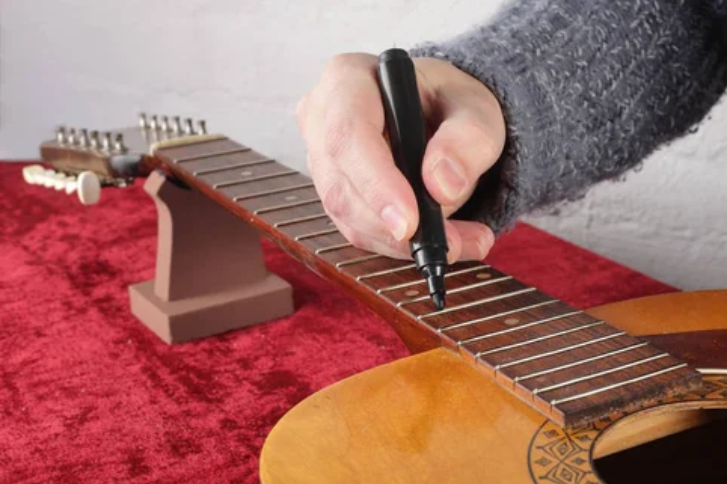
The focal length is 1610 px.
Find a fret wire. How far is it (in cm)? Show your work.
Position in the image: (620, 383)
Endpoints: (551, 403), (687, 364)
Size in pixels = sqrt((687 - 551)^2 + (403 - 364)^2) = 141 px
Physical size: about 5.8 cm
Distance = focal length * physical size / size in pixels = 1610 * 5.8 / 141 = 66.2 cm
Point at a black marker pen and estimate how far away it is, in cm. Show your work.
Position in the image: (411, 163)
Endpoints: (392, 49), (441, 308)
Size in pixels = sqrt((441 - 392)^2 + (308 - 49)^2) = 264 px
Physical size: about 11.9 cm
Distance = focal length * physical size / size in pixels = 1610 * 11.9 / 264 = 72.6 cm
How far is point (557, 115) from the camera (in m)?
0.82
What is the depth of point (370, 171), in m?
0.71
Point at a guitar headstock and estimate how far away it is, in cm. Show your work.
Position in the image: (106, 154)
Endpoints: (26, 180), (204, 124)
Size in pixels = sqrt((204 - 26)^2 + (180 - 124)^2) = 187 px
Physical size: about 11.0 cm
Distance = focal length * physical size / size in pixels = 1610 * 11.0 / 187 = 94.7 cm
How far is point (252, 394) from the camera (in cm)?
83.5
